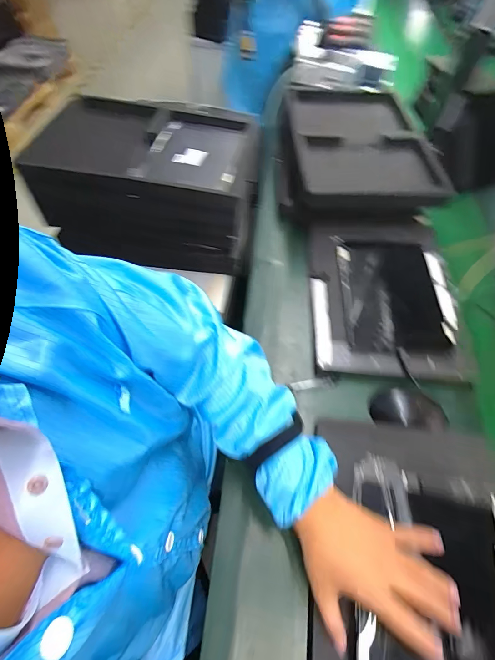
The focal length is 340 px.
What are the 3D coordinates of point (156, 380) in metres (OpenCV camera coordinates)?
(-0.090, 0.050, 0.332)

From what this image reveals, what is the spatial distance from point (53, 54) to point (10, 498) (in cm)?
260.1

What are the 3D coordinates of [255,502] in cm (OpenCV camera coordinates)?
(1.2, 24.1, 46.8)

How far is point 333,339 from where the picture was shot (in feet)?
1.84

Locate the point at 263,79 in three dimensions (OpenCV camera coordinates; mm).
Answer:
(57, -906, 1215)

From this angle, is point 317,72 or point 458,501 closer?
point 458,501

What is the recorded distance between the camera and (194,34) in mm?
1593

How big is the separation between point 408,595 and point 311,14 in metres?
1.32

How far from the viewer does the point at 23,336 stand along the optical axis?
217mm

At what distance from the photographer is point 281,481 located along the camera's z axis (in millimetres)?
362

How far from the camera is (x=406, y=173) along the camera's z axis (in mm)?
712

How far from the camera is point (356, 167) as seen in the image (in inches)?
29.61

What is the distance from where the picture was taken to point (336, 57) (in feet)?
3.12

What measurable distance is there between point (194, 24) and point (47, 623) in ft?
6.79

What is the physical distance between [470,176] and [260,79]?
799 mm

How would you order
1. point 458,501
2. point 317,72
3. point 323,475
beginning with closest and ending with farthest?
point 323,475
point 458,501
point 317,72

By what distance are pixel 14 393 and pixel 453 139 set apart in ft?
3.57

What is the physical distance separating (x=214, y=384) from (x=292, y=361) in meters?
0.22

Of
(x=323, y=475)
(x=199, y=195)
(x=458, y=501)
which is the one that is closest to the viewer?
(x=323, y=475)

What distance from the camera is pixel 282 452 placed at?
373 mm

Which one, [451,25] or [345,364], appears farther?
[451,25]

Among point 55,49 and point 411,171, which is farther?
point 55,49

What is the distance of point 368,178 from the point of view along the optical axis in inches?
29.06
